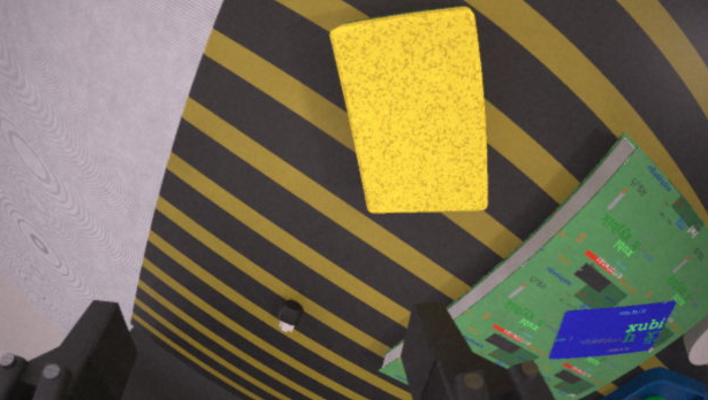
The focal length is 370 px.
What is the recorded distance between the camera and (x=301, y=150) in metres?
0.21

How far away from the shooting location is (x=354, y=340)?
298 mm

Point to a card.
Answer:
[610,330]

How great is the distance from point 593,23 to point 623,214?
3.73 inches

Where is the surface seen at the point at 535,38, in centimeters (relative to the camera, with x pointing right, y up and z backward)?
(8.5, 7.0, -14.5)

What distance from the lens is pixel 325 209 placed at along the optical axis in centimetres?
22.8

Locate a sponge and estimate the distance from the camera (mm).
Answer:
(416, 109), 154 mm

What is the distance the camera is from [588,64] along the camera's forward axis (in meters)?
0.14

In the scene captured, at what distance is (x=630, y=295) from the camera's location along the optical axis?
0.19 metres

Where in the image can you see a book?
(595, 267)

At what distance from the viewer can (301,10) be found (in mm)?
163

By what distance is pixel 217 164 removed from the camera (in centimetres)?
23.0

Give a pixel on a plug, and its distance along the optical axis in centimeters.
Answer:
(290, 314), 27.6 centimeters

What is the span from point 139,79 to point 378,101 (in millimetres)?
1194

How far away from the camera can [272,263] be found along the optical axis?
26.9 cm

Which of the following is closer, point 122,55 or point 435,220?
point 435,220

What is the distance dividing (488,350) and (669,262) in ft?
0.44

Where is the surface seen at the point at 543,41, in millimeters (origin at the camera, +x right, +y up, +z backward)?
(89, 69, -145)

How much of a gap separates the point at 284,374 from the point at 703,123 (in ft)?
1.36
